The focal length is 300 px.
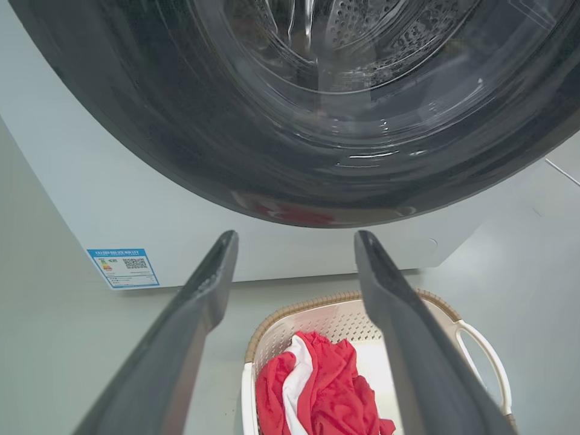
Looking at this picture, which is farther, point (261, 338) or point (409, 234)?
point (409, 234)

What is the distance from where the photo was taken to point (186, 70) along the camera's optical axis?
23.0 centimetres

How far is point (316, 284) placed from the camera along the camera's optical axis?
574 millimetres

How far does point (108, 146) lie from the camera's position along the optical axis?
281 millimetres

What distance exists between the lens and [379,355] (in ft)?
1.587

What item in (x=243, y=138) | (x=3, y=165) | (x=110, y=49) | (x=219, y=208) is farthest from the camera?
(x=3, y=165)

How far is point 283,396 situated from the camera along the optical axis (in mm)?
352

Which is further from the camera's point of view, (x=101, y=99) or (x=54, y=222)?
(x=54, y=222)

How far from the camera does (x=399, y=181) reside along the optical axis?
0.332m

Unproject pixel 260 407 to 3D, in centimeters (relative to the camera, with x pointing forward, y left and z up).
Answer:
(34.2, 3.5, -23.0)

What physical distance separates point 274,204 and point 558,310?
0.787 meters

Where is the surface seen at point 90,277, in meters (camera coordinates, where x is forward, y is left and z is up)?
(0.506, 0.347, -0.104)

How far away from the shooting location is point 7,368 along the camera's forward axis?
1.283 ft

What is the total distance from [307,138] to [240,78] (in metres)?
0.084

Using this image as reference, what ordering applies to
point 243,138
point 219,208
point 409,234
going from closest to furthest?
point 243,138 → point 219,208 → point 409,234

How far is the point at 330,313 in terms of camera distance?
41.4cm

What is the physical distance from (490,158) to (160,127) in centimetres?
33.8

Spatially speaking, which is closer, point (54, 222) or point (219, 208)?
point (219, 208)

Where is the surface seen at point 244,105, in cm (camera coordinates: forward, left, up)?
(26.7, 4.0, 9.9)

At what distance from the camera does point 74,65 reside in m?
0.204

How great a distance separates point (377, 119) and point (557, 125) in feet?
0.620

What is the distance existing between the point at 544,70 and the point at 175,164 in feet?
1.173

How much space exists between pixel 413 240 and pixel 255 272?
0.896 ft
